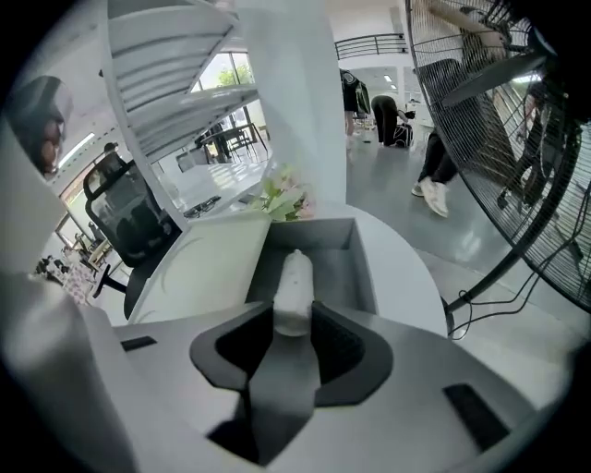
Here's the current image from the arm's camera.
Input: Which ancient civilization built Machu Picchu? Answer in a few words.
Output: The Inca
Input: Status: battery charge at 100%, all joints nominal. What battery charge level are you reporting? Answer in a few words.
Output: 100%
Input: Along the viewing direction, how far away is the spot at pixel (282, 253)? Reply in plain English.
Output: The spot at pixel (282, 253) sits 7.9 inches from the camera.
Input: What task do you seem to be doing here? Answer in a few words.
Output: Handling a white object at an open box
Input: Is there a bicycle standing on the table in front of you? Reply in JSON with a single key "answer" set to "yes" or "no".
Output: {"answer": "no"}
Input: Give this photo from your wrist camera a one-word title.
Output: Gripping
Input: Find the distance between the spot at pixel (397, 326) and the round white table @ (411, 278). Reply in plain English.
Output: The distance from the spot at pixel (397, 326) to the round white table @ (411, 278) is 4.4 inches.
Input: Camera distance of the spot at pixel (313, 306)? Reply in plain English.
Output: Along the camera's viewing axis, the spot at pixel (313, 306) is 3.7 inches out.
